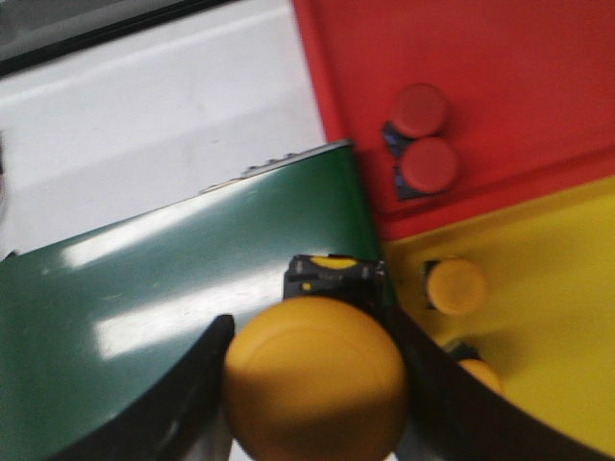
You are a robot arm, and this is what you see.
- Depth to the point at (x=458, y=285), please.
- approximately 11.9 inches
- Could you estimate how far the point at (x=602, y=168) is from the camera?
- approximately 13.6 inches
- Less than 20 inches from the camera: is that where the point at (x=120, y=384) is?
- yes
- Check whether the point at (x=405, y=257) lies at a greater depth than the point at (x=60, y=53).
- no
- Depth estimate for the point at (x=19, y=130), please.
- approximately 16.9 inches
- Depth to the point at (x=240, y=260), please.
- approximately 12.9 inches
